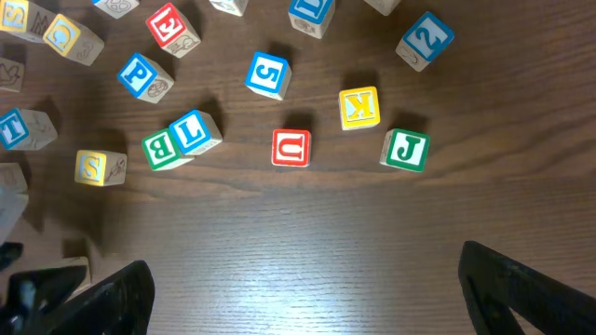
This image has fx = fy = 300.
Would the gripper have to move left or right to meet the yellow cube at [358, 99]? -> right
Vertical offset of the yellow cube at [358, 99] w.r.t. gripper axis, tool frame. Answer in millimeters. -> 19 up
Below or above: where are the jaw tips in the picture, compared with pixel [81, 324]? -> above
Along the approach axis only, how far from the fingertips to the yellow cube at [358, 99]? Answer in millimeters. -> 173
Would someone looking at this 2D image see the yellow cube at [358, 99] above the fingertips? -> yes
